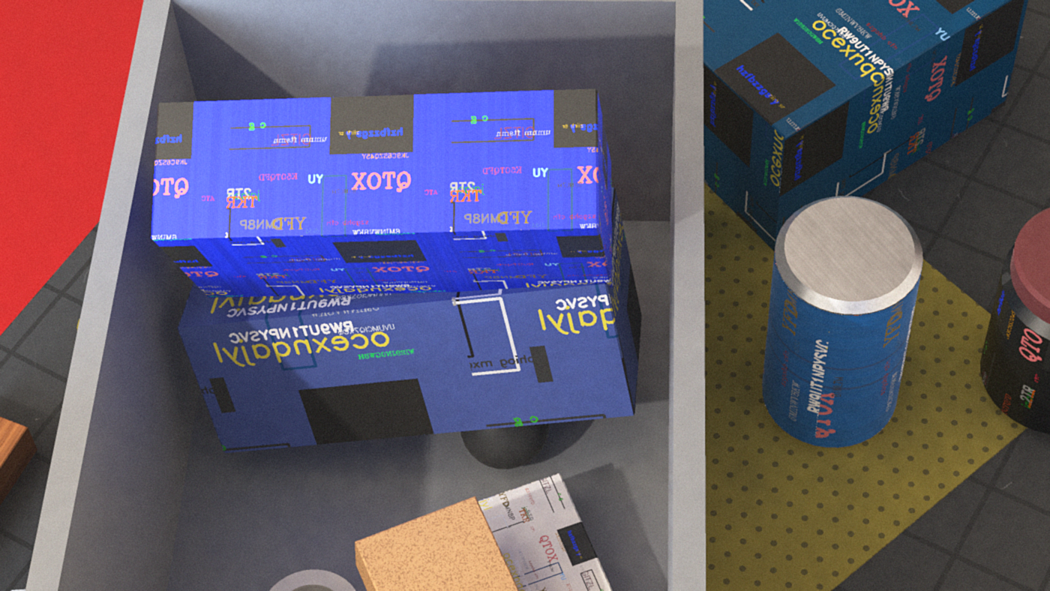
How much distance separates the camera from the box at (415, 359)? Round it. I'd estimate 97cm.
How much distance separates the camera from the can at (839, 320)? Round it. I'd estimate 94cm.
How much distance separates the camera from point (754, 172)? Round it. I'd estimate 107cm.
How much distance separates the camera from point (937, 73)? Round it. I'd estimate 108cm.
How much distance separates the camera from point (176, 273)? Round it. I'd estimate 101cm.
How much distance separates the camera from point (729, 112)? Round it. I'd estimate 106cm.
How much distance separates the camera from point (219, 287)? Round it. It's roughly 94cm from the lens.
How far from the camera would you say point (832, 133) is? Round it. Depth: 105cm.
